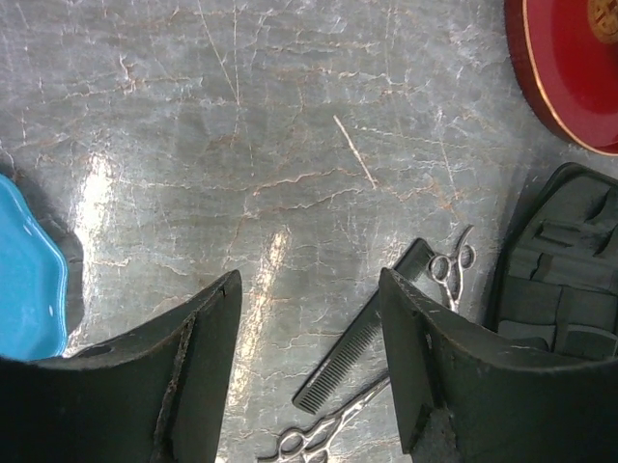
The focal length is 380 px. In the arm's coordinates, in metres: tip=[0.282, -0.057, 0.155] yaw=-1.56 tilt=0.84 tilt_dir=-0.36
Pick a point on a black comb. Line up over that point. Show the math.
Black comb: at (359, 335)
Going straight down, the gripper lands at: (241, 237)
Offset right in the image ≈ 0.103 m
Offset up in the image ≈ -0.093 m
Image right, in the arm's axes = (cos(yaw), sin(yaw)) = (cos(-1.56), sin(-1.56)) = (0.011, -1.000)
Image up, in the arm's axes = (-sin(yaw), cos(yaw)) = (1.000, 0.011)
Move = offset right × image right + offset up × image up = 0.103 × (0.011, -1.000) + (-0.093) × (1.000, 0.011) = (-0.092, -0.104) m
Target = tip + move = (0.282, -0.057) + (-0.092, -0.104) = (0.190, -0.161) m
Distance to move = √((-0.092)² + (-0.104)²) = 0.139 m
Lined up already (within 0.02 m)? 0.139 ≥ 0.02, so no
